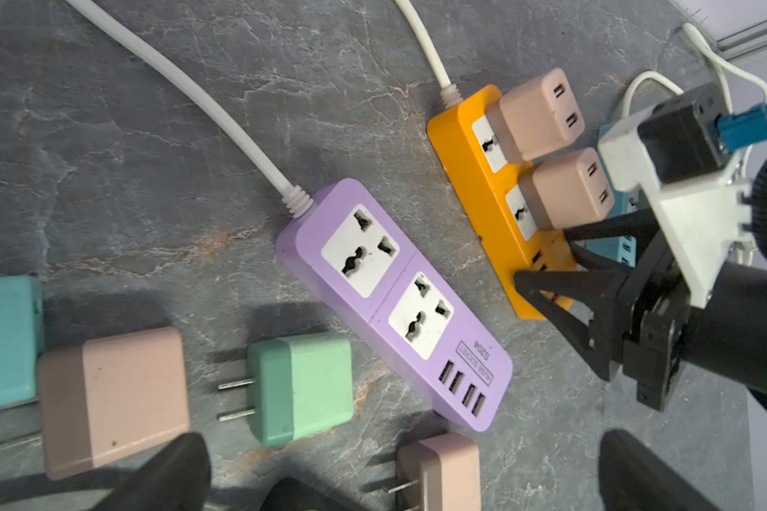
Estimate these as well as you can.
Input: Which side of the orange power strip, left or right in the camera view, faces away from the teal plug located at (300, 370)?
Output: right
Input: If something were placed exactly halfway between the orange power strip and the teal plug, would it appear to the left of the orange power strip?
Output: yes
